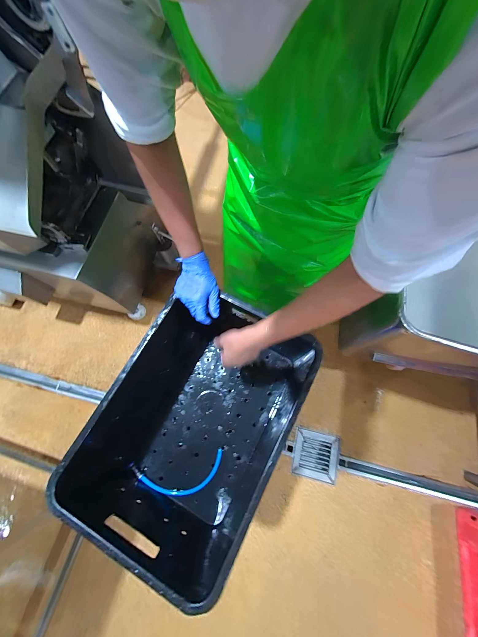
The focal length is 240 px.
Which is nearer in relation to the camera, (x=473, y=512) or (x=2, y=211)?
(x=2, y=211)

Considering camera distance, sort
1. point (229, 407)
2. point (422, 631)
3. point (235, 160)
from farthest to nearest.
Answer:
point (422, 631), point (229, 407), point (235, 160)

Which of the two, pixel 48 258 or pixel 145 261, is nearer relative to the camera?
pixel 48 258

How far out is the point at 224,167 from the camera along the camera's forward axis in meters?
1.65

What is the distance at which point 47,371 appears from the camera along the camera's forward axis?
47.79 inches

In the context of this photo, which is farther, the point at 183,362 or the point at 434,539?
the point at 434,539

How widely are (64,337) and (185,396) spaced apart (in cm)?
94.6

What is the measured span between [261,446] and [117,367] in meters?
0.90

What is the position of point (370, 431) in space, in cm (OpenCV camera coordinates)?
(60.0, 51.8, 110.1)

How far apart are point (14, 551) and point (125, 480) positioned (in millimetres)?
918

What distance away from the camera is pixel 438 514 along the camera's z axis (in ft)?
3.43

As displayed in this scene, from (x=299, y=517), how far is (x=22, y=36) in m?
1.68

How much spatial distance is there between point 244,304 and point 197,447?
0.43m

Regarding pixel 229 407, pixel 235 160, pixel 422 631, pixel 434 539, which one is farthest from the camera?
pixel 434 539

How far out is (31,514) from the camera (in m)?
1.01

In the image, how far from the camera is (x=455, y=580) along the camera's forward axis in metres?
0.93

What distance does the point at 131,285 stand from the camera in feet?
3.75

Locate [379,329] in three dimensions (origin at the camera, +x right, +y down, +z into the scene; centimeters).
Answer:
(49.0, 3.8, 84.2)

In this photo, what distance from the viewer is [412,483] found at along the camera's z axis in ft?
3.50

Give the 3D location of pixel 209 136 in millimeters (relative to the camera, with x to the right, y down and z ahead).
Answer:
(-193, -1202, 1587)

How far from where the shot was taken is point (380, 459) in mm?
1067

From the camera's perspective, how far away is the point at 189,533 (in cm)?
53.6

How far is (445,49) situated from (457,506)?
1.50m
